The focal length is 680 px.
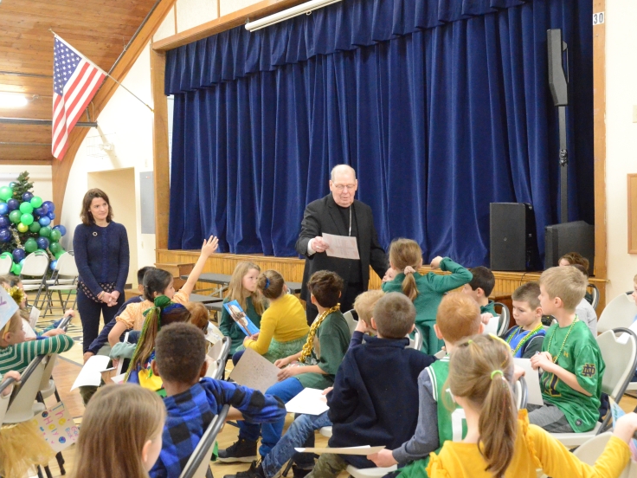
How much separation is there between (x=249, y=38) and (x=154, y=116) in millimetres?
2101

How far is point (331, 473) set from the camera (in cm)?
244

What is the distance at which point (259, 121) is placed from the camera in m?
8.22

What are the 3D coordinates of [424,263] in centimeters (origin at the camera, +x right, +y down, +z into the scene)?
(99, 23, 628)

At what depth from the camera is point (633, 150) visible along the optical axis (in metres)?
4.59

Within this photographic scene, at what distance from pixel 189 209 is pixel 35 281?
280cm

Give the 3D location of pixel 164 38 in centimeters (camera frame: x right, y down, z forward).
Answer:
(-208, -269, 910)

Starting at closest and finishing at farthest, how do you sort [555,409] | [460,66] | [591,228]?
[555,409] → [591,228] → [460,66]

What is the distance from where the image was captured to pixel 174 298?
3.42 meters

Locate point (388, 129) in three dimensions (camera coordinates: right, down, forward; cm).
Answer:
(68, -107, 662)

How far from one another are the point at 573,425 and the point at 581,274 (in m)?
0.54

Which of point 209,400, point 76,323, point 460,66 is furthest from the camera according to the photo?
point 76,323

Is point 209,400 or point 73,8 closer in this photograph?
point 209,400

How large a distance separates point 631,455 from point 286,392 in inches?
70.1

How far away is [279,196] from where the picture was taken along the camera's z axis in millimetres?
7831

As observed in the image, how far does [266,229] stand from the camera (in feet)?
26.5

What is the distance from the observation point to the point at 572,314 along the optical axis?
244 cm

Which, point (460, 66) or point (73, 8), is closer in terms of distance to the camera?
point (460, 66)

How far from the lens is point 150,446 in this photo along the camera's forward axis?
139cm

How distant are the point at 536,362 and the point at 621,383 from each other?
368 millimetres

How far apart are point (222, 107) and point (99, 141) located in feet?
10.3

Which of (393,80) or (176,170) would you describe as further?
(176,170)

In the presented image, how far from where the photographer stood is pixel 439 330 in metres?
2.18
